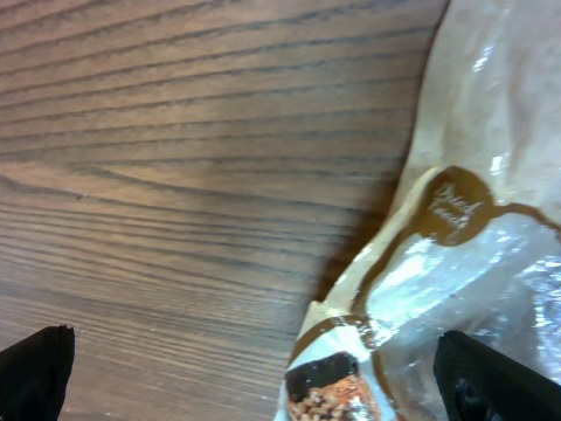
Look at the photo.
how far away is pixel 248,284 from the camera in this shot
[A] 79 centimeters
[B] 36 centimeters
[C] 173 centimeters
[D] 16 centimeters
D
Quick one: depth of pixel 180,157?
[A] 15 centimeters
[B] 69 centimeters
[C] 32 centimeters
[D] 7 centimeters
A
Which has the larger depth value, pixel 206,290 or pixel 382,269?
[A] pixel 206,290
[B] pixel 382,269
A
